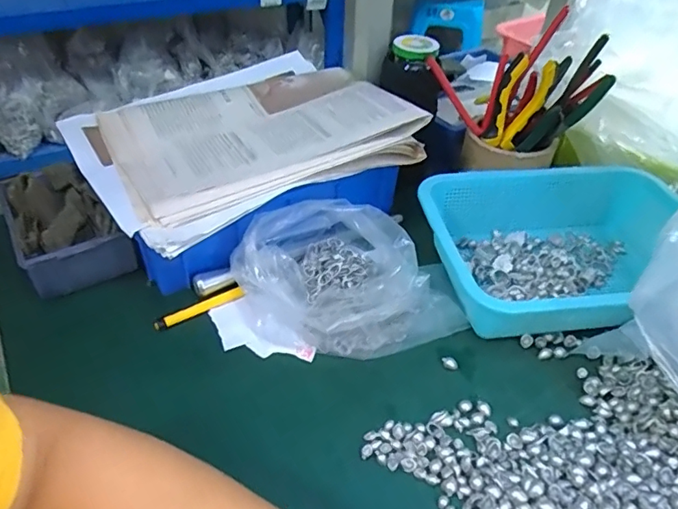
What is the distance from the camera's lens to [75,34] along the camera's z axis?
178.4cm

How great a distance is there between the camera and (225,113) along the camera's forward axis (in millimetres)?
546

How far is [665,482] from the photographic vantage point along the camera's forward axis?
1.154 ft

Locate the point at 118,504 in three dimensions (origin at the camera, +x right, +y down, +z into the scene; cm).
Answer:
(-11.2, 12.7, 26.3)

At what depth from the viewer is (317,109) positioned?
0.535m

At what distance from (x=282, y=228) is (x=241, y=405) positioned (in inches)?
6.47

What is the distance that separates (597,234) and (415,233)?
0.201 meters

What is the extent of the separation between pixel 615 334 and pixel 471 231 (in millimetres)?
172

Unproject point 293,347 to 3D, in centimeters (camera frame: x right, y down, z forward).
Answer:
(-4.0, 8.1, 45.4)

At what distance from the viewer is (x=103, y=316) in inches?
19.05

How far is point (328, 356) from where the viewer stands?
450 millimetres

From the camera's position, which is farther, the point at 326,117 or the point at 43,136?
the point at 43,136

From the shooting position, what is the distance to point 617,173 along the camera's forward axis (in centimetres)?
56.6

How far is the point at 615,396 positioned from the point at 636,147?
31.5 cm

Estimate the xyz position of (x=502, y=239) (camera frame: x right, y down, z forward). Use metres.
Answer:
(0.177, -0.016, 0.562)

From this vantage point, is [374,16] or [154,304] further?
[374,16]

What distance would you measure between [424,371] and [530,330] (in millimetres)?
105

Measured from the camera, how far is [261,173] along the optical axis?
0.456 meters

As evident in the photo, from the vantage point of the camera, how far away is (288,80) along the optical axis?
60.6 cm

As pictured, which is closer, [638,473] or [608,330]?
[638,473]

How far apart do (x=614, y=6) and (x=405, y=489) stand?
612mm

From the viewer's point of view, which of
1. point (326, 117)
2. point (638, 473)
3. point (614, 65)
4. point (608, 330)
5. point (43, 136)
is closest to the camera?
point (638, 473)

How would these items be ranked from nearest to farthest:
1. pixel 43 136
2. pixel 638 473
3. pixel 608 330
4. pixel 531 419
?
1. pixel 638 473
2. pixel 531 419
3. pixel 608 330
4. pixel 43 136
